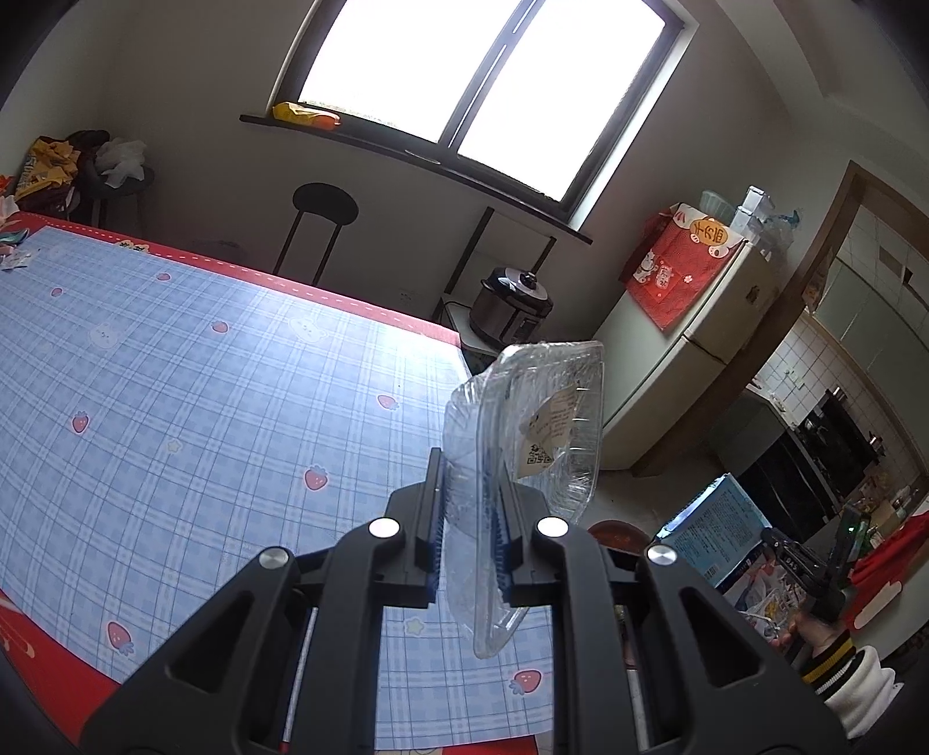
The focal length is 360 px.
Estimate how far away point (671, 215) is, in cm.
138.3
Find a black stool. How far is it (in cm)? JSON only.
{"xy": [324, 200], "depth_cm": 100.5}
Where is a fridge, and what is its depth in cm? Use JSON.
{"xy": [656, 373], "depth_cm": 137.9}
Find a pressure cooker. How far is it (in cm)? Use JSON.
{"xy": [511, 308], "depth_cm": 125.6}
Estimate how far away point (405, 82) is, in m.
1.03
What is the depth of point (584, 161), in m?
1.44
